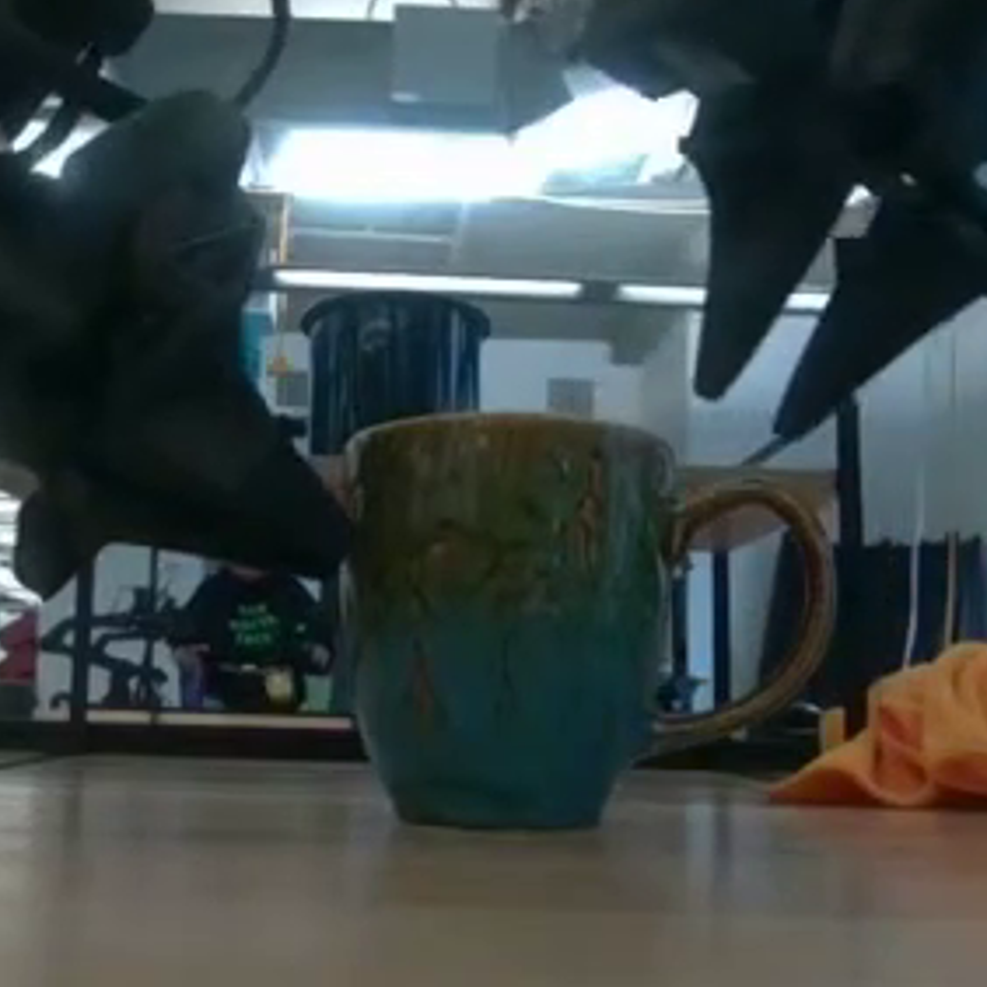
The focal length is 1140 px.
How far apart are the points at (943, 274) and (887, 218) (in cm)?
4.3
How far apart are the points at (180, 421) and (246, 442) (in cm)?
1.9
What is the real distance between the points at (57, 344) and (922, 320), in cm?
25.6
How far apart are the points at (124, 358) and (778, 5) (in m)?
0.19
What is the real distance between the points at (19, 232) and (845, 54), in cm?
24.2
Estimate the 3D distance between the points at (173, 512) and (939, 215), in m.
0.25
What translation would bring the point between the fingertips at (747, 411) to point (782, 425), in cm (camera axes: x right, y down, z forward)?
1.3, 0.4, 0.6
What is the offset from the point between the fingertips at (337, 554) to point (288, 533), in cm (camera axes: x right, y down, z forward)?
-1.4, -0.6, -1.1
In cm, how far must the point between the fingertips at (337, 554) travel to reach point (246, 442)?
4.3
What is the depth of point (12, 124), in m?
0.36
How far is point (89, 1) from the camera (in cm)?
33.5
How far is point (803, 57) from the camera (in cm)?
29.7
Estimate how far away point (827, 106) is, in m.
0.32
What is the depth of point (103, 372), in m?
0.33
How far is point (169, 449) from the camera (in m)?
0.30
